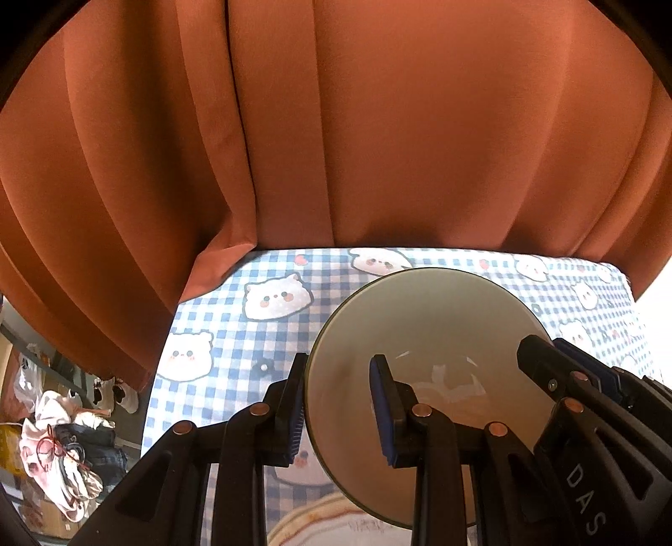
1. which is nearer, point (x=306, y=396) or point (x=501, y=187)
When point (x=306, y=396) and point (x=501, y=187) are compared by distance to the camera, the closer is point (x=306, y=396).
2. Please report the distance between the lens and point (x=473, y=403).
Point (x=473, y=403) has a depth from the camera of 0.124 metres.
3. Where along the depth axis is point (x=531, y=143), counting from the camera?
Along the camera's viewing axis, point (x=531, y=143) is 0.270 metres out.
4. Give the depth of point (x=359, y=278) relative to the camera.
In camera coordinates, point (x=359, y=278) has a depth of 0.405 metres.
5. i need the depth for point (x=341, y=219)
The camera sees point (x=341, y=219) at a depth of 0.397 metres.
